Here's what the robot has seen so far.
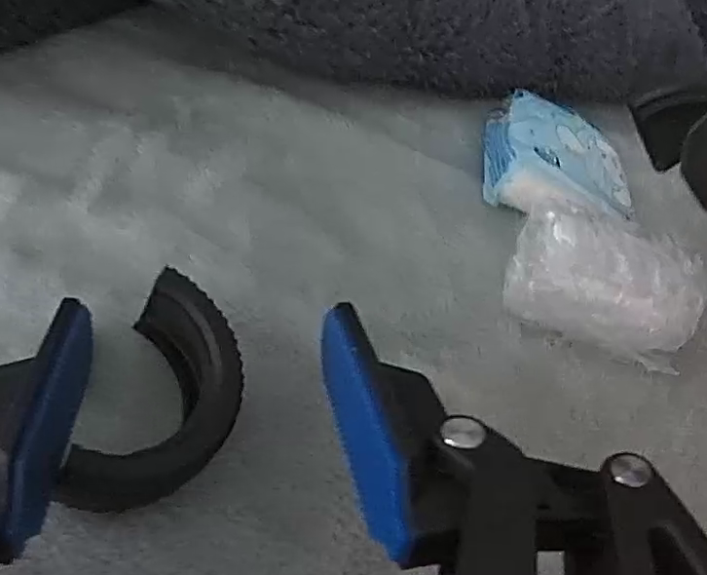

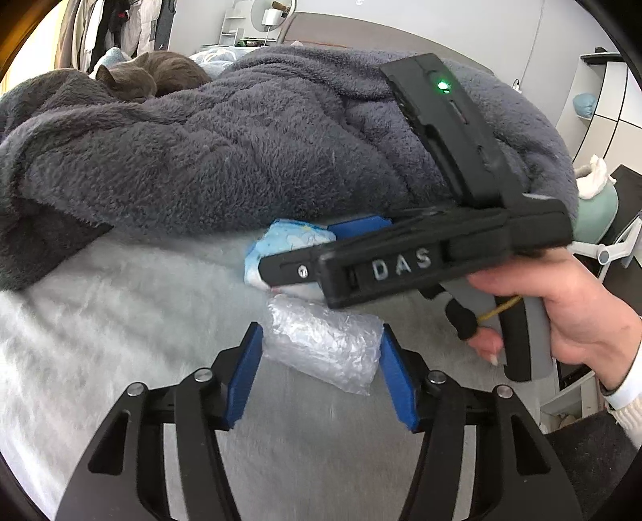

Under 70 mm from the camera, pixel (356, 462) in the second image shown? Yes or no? no
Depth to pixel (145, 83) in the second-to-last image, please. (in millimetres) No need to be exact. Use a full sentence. The camera sees pixel (145, 83) in the second-to-last image at a depth of 171 mm.
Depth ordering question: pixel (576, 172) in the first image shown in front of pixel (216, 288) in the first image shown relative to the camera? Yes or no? no
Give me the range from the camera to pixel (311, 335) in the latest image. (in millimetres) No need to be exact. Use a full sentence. Pixel (311, 335) in the latest image is at a depth of 112 mm.
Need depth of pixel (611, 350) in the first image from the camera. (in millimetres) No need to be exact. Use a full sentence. The distance between the lens and pixel (611, 350) in the first image is 164 mm.
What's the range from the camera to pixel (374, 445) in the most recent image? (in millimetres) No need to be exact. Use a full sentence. The distance between the camera and pixel (374, 445) in the most recent image comes out to 96 mm.
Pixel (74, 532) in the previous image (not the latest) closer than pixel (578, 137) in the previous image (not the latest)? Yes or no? yes
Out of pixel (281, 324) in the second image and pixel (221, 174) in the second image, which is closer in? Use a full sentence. Weighing pixel (281, 324) in the second image against pixel (221, 174) in the second image for camera distance, the nearer is pixel (281, 324) in the second image.
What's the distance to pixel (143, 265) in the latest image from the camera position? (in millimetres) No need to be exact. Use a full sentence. From where the picture was taken, pixel (143, 265) in the latest image is about 145 mm away.
